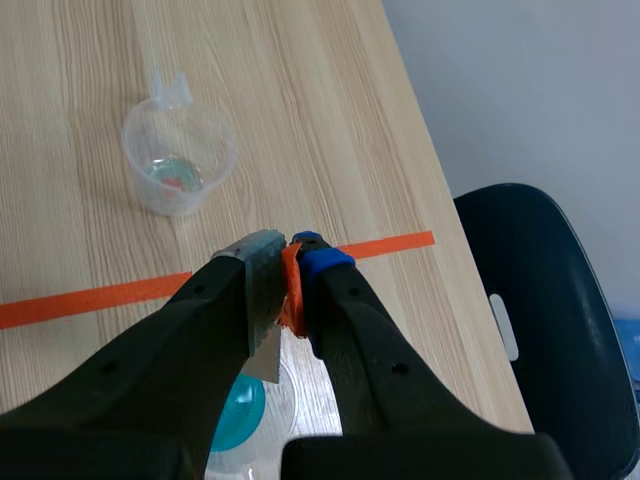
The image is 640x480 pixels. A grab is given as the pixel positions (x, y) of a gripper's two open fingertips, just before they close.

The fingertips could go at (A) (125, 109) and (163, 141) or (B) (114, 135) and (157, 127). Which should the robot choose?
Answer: A

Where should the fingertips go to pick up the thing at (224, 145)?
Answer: [[209, 158], [240, 168]]

